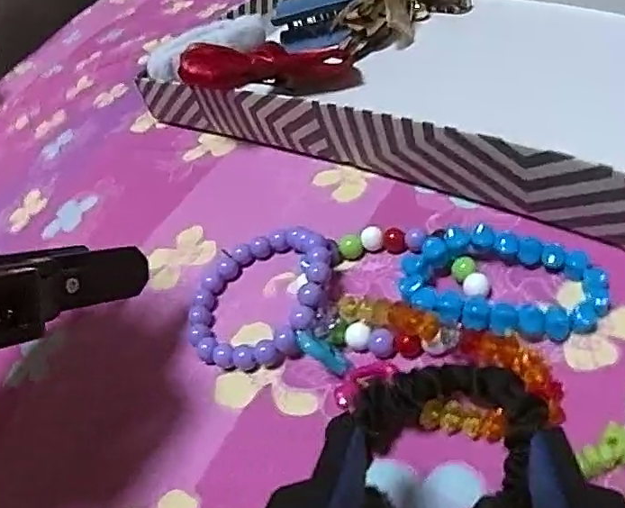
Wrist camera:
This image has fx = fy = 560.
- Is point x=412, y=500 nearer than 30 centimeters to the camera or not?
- yes
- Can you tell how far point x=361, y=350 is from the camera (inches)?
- about 7.5 inches
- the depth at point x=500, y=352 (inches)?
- about 6.4 inches
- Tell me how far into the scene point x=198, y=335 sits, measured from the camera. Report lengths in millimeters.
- about 217 millimeters
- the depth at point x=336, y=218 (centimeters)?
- about 24.5 centimeters
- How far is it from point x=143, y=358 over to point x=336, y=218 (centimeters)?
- about 10.4 centimeters
